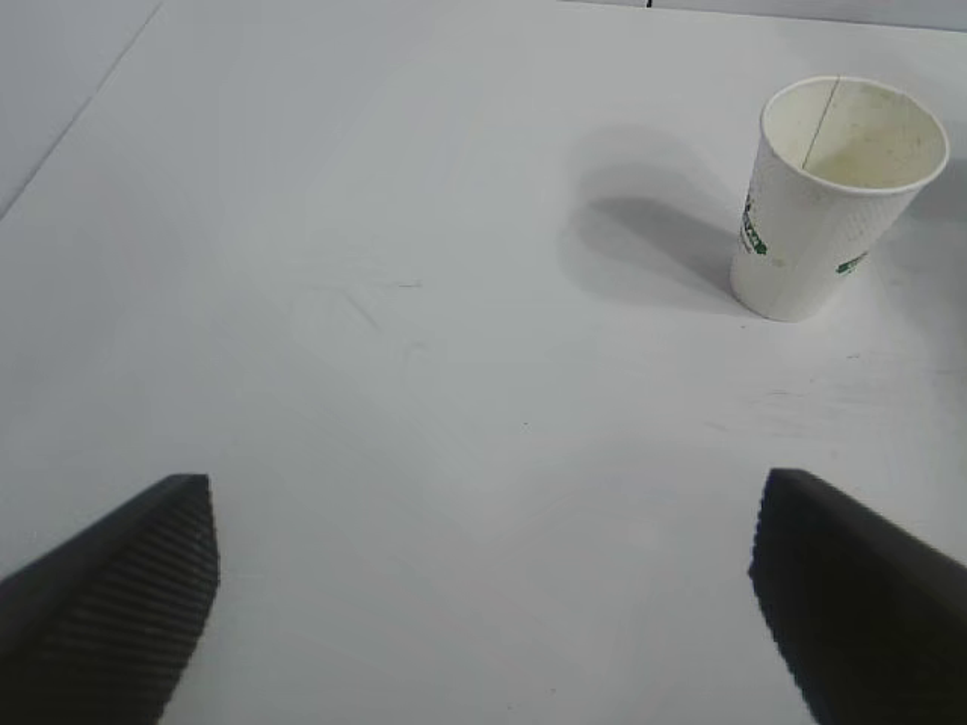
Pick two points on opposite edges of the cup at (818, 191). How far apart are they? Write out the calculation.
Real size: about 7.6 cm
Edge pixels: (761, 142), (875, 241)
Apparent size = sqrt((875 - 761)^2 + (241 - 142)^2) = 151 px
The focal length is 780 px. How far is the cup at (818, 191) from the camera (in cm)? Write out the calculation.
Distance from the camera = focal length * real size / apparent size = 780 * 7.6 / 151 = 39.3 cm
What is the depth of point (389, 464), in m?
0.406
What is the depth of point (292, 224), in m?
0.506
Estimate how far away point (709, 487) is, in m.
0.399
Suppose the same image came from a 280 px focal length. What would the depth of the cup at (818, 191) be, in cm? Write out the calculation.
Distance from the camera = focal length * real size / apparent size = 280 * 7.6 / 151 = 14.1 cm
